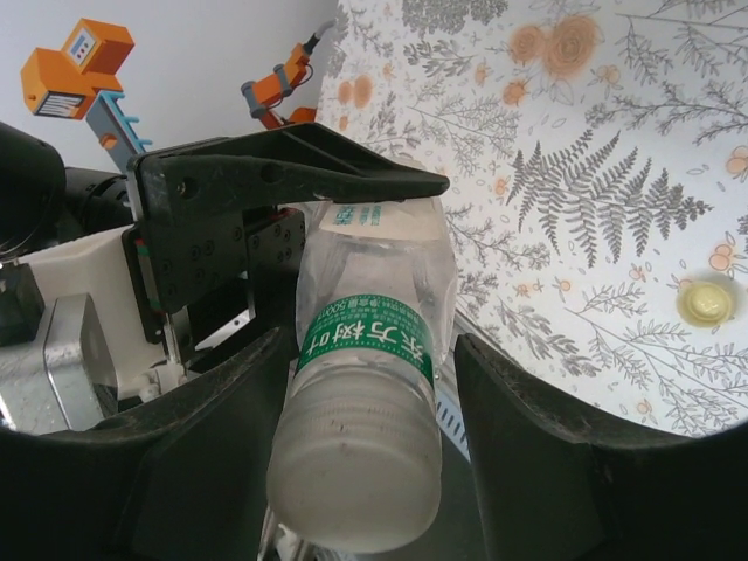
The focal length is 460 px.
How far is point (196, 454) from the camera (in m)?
0.072
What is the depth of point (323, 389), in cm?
10.5
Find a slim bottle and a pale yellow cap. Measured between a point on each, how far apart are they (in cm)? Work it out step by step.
Slim bottle: pixel (357, 469), depth: about 9.4 cm
Pale yellow cap: pixel (706, 300), depth: about 29.7 cm
Gap across the image: about 22.1 cm
Depth gap = 29.7 - 9.4 = 20.3 cm
Distance = sqrt(gap across the image^2 + depth gap^2) = sqrt(22.1^2 + 20.3^2) = 30.0 cm
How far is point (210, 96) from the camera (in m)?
0.643
